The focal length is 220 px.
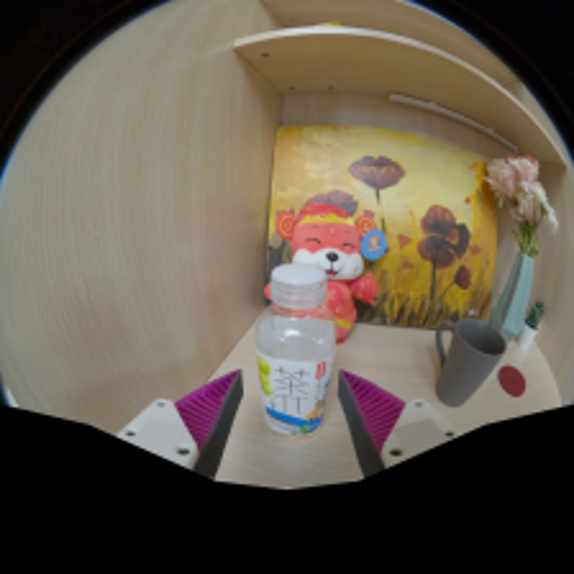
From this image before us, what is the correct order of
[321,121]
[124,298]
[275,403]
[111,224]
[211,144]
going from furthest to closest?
[321,121]
[211,144]
[275,403]
[124,298]
[111,224]

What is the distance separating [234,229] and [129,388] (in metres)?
0.26

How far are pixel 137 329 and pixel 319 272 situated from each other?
0.546 ft

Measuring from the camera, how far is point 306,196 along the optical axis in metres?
0.41

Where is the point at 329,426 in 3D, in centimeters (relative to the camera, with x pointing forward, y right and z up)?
(22.1, 4.8, -16.4)

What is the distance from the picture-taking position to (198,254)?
0.25 meters

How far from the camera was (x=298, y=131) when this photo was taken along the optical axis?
15.18 inches

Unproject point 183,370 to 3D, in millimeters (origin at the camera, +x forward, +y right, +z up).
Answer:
(235, -125, -101)

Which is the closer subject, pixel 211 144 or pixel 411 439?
pixel 411 439

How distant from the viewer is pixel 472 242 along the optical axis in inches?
12.82

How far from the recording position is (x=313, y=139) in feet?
1.25

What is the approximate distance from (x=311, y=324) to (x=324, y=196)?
0.31 m

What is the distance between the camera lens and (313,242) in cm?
32.0

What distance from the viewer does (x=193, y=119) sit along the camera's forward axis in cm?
17.6

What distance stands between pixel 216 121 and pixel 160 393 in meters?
0.33

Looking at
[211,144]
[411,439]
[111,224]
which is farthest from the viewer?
[211,144]

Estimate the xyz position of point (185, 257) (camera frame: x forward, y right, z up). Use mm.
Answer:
(226, -111, 31)

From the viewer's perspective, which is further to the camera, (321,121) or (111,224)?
(321,121)

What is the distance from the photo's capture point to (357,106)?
35.5cm

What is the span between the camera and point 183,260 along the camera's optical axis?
223 millimetres

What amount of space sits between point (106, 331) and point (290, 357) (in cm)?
14.9

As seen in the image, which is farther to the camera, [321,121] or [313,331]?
[321,121]

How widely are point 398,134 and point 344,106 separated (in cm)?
13.9
